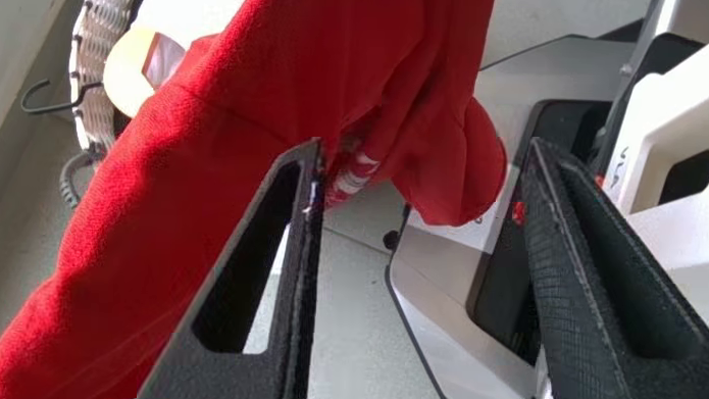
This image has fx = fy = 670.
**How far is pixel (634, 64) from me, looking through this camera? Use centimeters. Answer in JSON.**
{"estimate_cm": 55.0}

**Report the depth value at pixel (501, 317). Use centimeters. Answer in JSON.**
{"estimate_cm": 72.5}

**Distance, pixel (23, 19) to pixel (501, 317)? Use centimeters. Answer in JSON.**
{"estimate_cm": 78.6}

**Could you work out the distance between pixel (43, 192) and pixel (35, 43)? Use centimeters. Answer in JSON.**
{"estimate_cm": 23.2}

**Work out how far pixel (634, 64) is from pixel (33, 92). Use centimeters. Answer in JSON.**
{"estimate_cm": 88.3}

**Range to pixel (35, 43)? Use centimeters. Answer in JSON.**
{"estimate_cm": 99.9}

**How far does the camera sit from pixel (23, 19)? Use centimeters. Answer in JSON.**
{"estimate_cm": 96.0}

